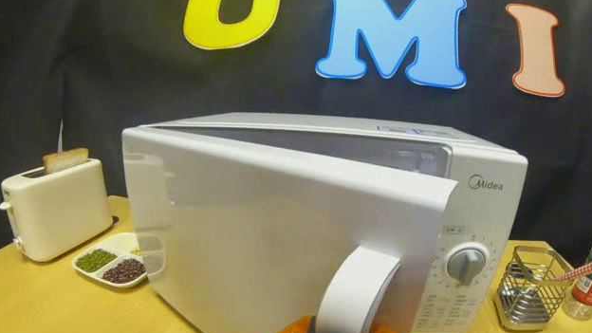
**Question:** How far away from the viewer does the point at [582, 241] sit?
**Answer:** 516mm.

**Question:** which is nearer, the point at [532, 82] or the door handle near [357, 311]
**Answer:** The door handle near [357, 311].

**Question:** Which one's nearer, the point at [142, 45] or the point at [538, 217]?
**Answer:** The point at [538, 217].

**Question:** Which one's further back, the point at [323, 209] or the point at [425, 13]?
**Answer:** The point at [425, 13].

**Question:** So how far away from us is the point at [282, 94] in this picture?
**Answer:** 680mm.

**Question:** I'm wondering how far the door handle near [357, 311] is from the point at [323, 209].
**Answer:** 49mm.

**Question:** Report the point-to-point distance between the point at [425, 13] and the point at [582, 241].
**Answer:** 758mm.

